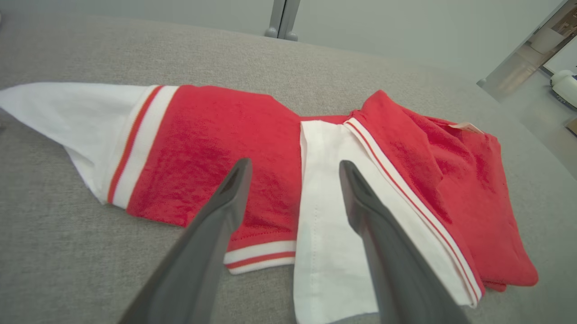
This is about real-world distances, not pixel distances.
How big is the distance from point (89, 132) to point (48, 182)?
0.043 m

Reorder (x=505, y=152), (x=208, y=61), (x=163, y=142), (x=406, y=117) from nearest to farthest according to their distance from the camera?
1. (x=163, y=142)
2. (x=406, y=117)
3. (x=208, y=61)
4. (x=505, y=152)

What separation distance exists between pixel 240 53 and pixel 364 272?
28.0 centimetres

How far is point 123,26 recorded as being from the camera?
0.867ft

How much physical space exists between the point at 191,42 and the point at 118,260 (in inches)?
10.15

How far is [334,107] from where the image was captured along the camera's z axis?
0.854ft

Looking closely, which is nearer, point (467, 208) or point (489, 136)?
point (467, 208)

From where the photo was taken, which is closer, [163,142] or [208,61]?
[163,142]

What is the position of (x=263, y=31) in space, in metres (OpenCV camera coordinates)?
(-0.074, -0.380, 0.671)

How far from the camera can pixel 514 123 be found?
426 millimetres

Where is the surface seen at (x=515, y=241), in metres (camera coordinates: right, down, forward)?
(0.216, 0.082, 0.197)

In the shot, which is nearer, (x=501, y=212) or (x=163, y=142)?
(x=163, y=142)

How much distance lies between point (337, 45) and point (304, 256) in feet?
2.558

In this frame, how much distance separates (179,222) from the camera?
0.443 feet

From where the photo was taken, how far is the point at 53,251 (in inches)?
4.55

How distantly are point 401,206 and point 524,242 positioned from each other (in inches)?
7.52

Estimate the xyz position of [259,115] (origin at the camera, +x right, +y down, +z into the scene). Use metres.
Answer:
(-0.019, -0.027, 0.150)

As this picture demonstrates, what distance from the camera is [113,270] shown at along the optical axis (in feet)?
0.391

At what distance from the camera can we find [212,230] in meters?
0.070

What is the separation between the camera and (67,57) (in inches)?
8.00

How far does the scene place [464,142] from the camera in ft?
0.943

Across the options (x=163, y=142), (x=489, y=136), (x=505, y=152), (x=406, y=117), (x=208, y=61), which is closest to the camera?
(x=163, y=142)

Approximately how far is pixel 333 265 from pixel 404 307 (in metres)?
0.100
